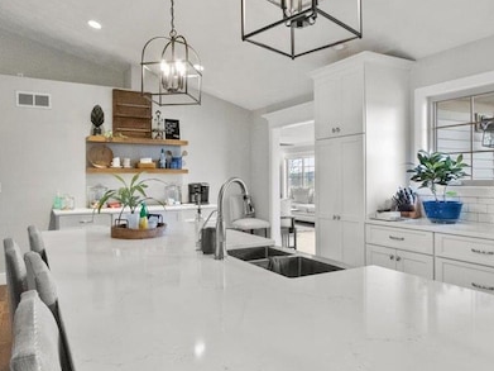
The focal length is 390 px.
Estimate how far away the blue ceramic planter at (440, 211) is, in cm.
324.8
